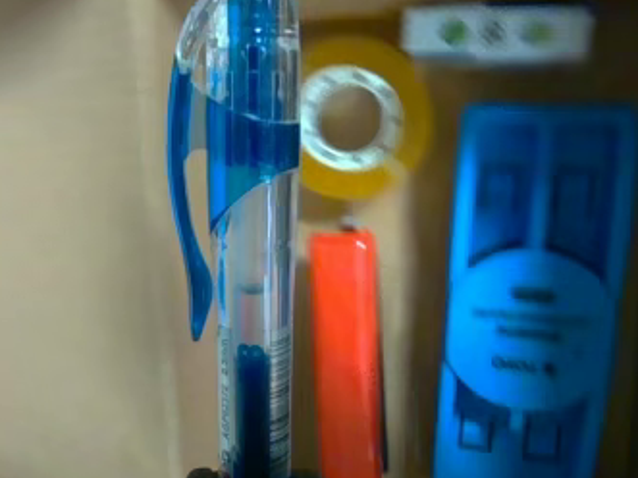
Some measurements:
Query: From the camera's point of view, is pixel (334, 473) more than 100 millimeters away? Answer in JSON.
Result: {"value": true}
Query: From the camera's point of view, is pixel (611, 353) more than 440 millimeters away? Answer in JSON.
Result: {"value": false}
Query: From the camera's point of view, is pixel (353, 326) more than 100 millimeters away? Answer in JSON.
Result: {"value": true}
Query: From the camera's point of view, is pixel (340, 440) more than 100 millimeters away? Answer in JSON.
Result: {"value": true}
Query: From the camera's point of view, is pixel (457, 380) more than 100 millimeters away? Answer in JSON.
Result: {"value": true}
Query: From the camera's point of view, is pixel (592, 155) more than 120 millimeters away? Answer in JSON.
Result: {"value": true}
